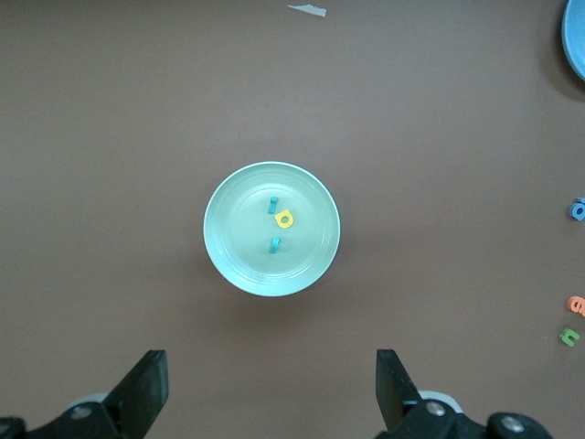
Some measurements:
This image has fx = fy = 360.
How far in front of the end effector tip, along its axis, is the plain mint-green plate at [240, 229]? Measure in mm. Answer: Roughly 371 millimeters ahead of the tips.
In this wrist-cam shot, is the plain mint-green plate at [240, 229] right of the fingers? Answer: No.
